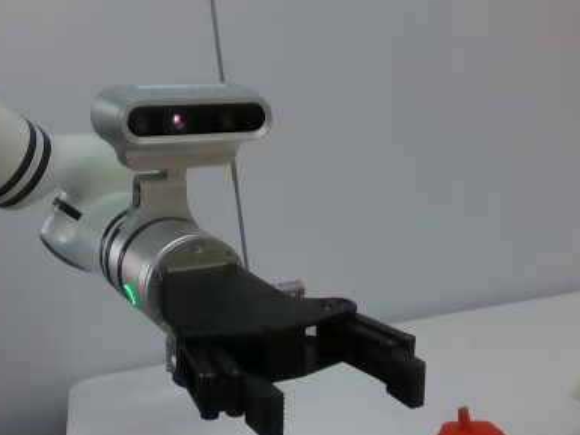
> Next, the distance between the spot at (427,395) and the spot at (119,66). (in centimetres) Just the number.
41.3
> What's the length of the vector from the spot at (32,47) to the spot at (515,303), in centimetres? Just the number.
55.9
> In the actual world, the spot at (100,176) is how far from the spot at (437,321), in centimetres? Just the number.
47.8
> distance from camera to the spot at (437,321), in centimetres? Just the number.
94.8
